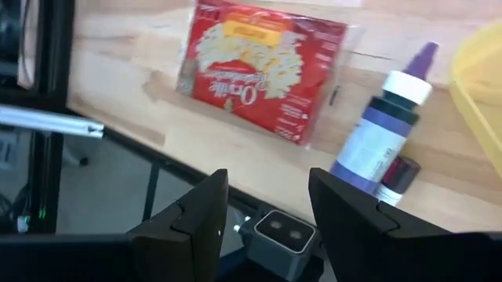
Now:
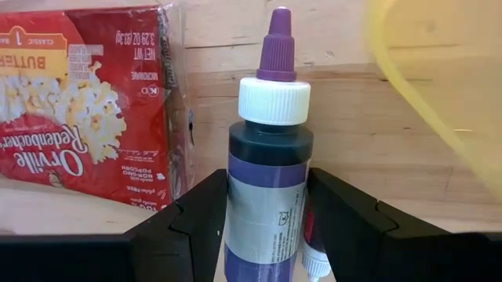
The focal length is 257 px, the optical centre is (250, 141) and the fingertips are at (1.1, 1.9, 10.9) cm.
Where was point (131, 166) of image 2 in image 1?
[289, 105]
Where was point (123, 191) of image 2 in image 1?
[273, 120]
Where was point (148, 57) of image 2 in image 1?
[331, 48]
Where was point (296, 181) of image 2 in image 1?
[404, 134]
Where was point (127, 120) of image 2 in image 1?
[302, 77]
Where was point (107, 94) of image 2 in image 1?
[296, 61]
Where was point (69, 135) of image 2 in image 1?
[259, 78]
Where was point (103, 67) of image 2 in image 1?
[300, 46]
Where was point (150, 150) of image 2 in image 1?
[307, 98]
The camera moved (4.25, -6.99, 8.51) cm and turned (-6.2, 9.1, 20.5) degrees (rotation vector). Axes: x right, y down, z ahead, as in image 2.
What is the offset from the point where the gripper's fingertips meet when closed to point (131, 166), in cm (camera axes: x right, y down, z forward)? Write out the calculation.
Match in image 1: (289, 105)
Lens distortion: small
Without the rotation = (289, 105) rotated by (6.2, -9.1, -20.5) degrees = (229, 73)
Shift in x = 229 - 131 = 98 px
Pixels from centre = 229 - 250 = -21 px
Depth = (focal length · move right - pixels from centre · move ahead) / shift = (257 · 4.25 - (-21) · 8.51) / 98 = (1092.25 - (-178.71)) / 98 = 1270.96 / 98 = 13.0 cm
Right of the camera = (x - centre x) · depth / focal length = (131 - 250) · 13.0 / 257 = -6.0 cm
Down from the camera = (y - centre y) · depth / focal length = (166 - 141) · 13.0 / 257 = 1.3 cm
From the fingertips = (right, down, depth) - fingertips = (-6.0, 1.3, 13.0) - (1.1, 1.9, 10.9) = (-7.1, -0.6, 2.1) cm
Between the fingers? no
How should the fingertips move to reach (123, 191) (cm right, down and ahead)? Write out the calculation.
Match in image 1: (273, 120)
Lens distortion: small
Without the rotation = (273, 120) rotated by (6.2, -9.1, -20.5) degrees = (219, 93)
Shift in y = 93 - 191 = -98 px
Pixels from centre = 93 - 141 = -48 px
Depth = (focal length · move down - pixels from centre · move ahead) / shift = (257 · (-6.99) - (-48) · 8.51) / (-98) = (-1796.43 - (-408.48)) / (-98) = -1387.95 / (-98) = 14.2 cm
Right of the camera = (x - centre x) · depth / focal length = (123 - 250) · 14.2 / 257 = -7.0 cm
Down from the camera = (y - centre y) · depth / focal length = (191 - 141) · 14.2 / 257 = 2.8 cm
From the fingertips = (right, down, depth) - fingertips = (-7.0, 2.8, 14.2) - (1.1, 1.9, 10.9) = (-8.1, 0.9, 3.3) cm
Between the fingers? no
